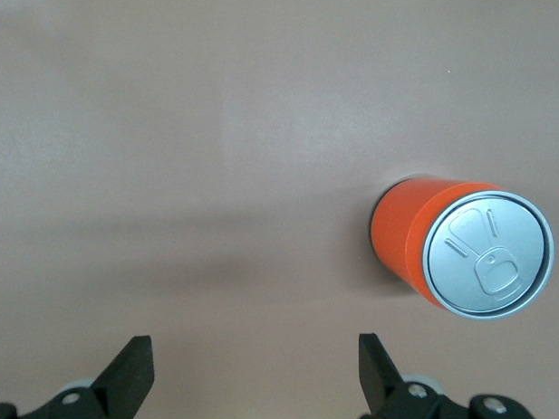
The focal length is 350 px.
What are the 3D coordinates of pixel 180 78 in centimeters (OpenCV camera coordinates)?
(-16.7, -22.2, 59.2)

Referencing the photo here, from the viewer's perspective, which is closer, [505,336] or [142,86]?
[142,86]

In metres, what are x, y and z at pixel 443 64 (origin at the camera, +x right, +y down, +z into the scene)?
(0.281, -0.248, 0.597)

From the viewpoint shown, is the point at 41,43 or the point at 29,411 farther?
the point at 29,411

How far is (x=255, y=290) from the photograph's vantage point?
648mm

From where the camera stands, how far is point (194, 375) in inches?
26.36

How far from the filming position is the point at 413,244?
0.466 meters

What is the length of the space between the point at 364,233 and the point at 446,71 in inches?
12.31

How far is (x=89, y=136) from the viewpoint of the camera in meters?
0.602

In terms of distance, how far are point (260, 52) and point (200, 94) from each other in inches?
4.83

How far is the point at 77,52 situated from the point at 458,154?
2.222 ft

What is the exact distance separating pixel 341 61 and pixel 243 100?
17.9 cm

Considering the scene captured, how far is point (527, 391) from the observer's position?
0.687m

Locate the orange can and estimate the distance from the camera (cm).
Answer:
(458, 252), 44.3 cm

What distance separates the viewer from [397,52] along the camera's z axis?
59.3 centimetres

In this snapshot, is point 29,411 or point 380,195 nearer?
point 380,195

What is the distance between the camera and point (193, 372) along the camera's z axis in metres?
0.669

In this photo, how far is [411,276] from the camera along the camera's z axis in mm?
481
